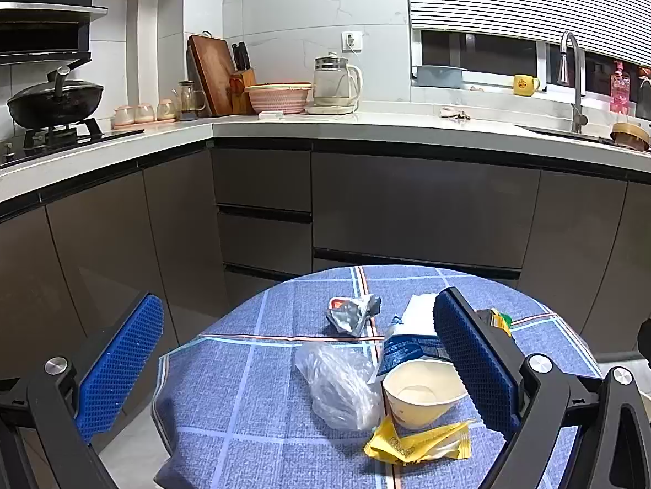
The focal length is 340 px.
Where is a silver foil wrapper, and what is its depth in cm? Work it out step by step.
Pixel: (354, 314)
Opposite edges: (352, 297), (356, 337)
Apparent size = √((356 − 352)² + (337 − 297)²) = 40 px
Actual size ≈ 5.5 cm
Distance from the camera = focal length × actual size ÷ apparent size = 340 × 5.5 ÷ 40 = 46.8 cm
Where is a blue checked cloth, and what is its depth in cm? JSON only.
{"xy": [265, 483], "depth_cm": 22.8}
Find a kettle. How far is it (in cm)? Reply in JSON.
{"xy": [334, 88], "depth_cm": 133.9}
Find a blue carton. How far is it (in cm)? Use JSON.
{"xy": [406, 347], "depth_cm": 29.9}
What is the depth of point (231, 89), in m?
1.452
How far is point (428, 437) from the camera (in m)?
0.251
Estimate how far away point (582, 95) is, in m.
1.134
